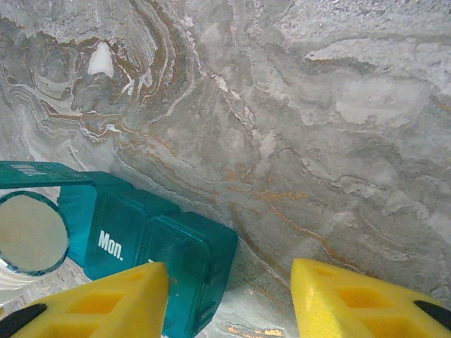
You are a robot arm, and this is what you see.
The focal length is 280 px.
Operator: Camera view: the containers at pixel (141, 233) left or right of the gripper?
Robot: left
Operator: If I'm looking through this camera, how far away is the containers at pixel (141, 233) in centimeters? Number only.
Robot: 10.1
